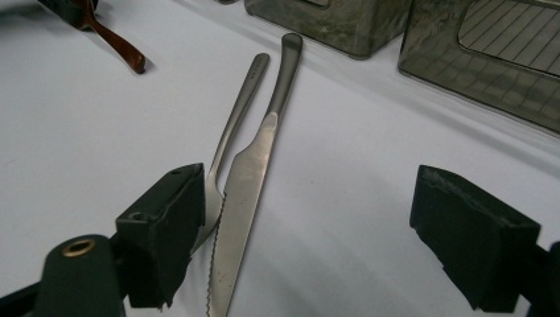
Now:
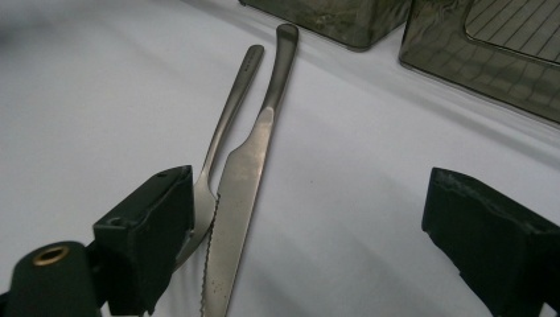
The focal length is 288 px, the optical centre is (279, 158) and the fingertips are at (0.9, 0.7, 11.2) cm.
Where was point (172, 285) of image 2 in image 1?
[186, 278]
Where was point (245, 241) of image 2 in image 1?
[248, 235]
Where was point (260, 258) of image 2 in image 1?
[263, 251]
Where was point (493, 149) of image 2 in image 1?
[485, 153]
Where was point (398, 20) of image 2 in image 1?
[397, 30]
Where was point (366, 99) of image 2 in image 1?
[365, 105]
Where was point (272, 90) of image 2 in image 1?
[276, 96]
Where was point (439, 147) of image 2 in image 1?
[433, 151]
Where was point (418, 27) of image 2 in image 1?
[415, 37]
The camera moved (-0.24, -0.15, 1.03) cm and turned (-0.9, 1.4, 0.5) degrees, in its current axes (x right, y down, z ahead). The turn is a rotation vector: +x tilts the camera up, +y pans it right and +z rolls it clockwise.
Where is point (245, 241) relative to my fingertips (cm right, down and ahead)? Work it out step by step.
Match in image 1: (248, 235)
Lens distortion: small
With the camera's turn undone = (248, 235) rotated by (0.9, -1.4, -0.5) degrees = (242, 231)
Parallax in y = 231 - 241 = -10 px
Pixels from centre = 231 - 158 = 73 px
Depth = (focal length * move down - pixels from centre * move ahead) / parallax = (288 * (-0.15) - 73 * 1.03) / (-10) = (-43.2 - 75.19) / (-10) = -118.39 / (-10) = 11.8 cm
Right of the camera = (x - centre x) * depth / focal length = (245 - 279) * 11.8 / 288 = -1.4 cm
Down from the camera = (y - centre y) * depth / focal length = (241 - 158) * 11.8 / 288 = 3.4 cm
From the fingertips = (right, down, depth) - fingertips = (-1.4, 3.4, 11.8) - (0.9, 0.7, 11.2) = (-2.3, 2.7, 0.6) cm
Between the fingers? no
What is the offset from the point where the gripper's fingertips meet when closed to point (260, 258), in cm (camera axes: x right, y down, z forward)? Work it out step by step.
Match in image 1: (263, 251)
Lens distortion: small
With the camera's turn undone = (263, 251) rotated by (0.9, -1.4, -0.5) degrees = (257, 246)
Parallax in y = 246 - 258 = -12 px
Pixels from centre = 246 - 158 = 88 px
Depth = (focal length * move down - pixels from centre * move ahead) / parallax = (288 * (-0.15) - 88 * 1.03) / (-12) = (-43.2 - 90.64) / (-12) = -133.84 / (-12) = 11.2 cm
Right of the camera = (x - centre x) * depth / focal length = (260 - 279) * 11.2 / 288 = -0.7 cm
Down from the camera = (y - centre y) * depth / focal length = (258 - 158) * 11.2 / 288 = 3.9 cm
From the fingertips = (right, down, depth) - fingertips = (-0.7, 3.9, 11.2) - (0.9, 0.7, 11.2) = (-1.6, 3.2, 0.0) cm
Between the fingers? no
